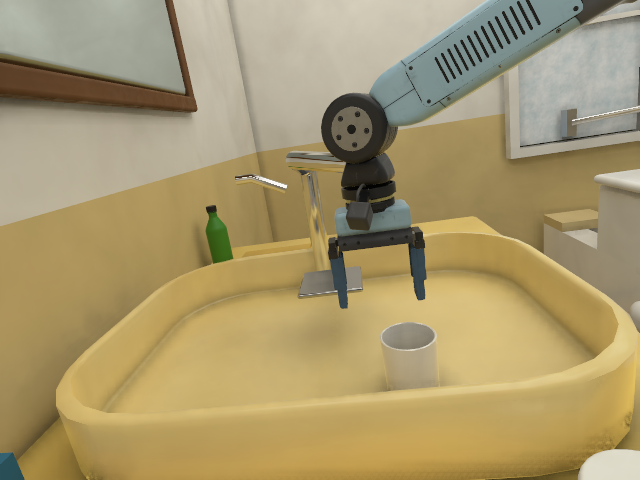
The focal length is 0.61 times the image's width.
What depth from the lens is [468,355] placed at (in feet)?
2.141

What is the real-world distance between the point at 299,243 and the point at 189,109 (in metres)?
0.619

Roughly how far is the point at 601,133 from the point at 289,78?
5.783 feet

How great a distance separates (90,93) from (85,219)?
10.57 inches

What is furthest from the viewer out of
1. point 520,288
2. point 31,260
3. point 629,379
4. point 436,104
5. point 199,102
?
point 199,102

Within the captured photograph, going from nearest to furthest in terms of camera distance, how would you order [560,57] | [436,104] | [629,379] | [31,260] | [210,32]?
[436,104], [629,379], [31,260], [210,32], [560,57]

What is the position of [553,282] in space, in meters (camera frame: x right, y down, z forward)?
(0.409, 0.074, 0.700)

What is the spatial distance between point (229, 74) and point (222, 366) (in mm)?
1715

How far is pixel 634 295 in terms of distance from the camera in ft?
5.323

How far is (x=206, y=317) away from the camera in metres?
0.961

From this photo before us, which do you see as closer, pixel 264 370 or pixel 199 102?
pixel 264 370

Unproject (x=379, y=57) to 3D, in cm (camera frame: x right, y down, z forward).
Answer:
(32.9, -101.0, 221.2)

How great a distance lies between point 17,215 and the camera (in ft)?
2.179

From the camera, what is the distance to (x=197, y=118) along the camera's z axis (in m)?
1.523

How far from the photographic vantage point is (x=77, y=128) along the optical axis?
839 millimetres

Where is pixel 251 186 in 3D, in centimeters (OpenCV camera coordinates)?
(-37.4, -29.2, 218.4)

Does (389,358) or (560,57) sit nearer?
(389,358)

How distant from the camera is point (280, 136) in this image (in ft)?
7.757

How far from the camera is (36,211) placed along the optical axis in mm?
704

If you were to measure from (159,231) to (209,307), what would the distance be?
280 mm

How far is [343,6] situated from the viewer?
215.5 centimetres

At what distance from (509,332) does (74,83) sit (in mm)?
955

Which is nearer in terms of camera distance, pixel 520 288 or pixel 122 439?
pixel 122 439
